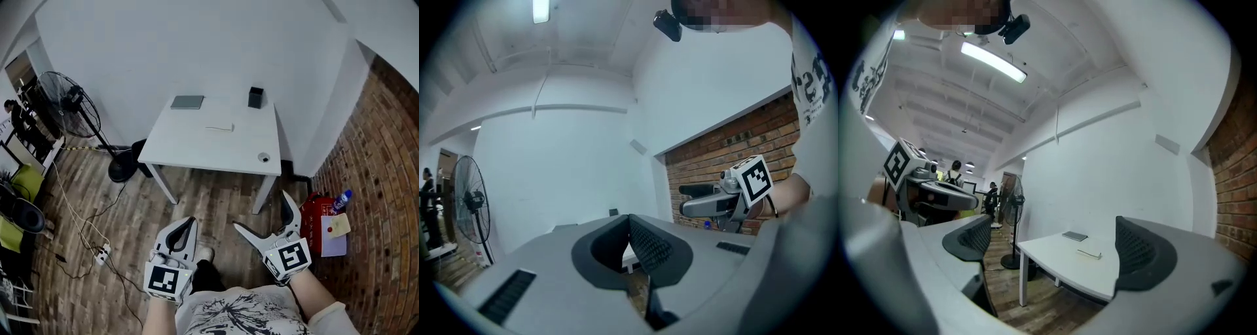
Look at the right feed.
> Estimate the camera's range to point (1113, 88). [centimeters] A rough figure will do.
around 107 centimeters
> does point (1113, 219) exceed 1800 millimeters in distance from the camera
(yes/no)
no
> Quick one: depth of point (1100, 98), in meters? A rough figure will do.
around 1.21 meters
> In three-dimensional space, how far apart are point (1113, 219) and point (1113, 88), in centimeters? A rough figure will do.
around 172 centimeters
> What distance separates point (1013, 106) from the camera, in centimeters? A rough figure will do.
around 278 centimeters
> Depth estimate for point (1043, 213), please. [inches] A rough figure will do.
around 59 inches
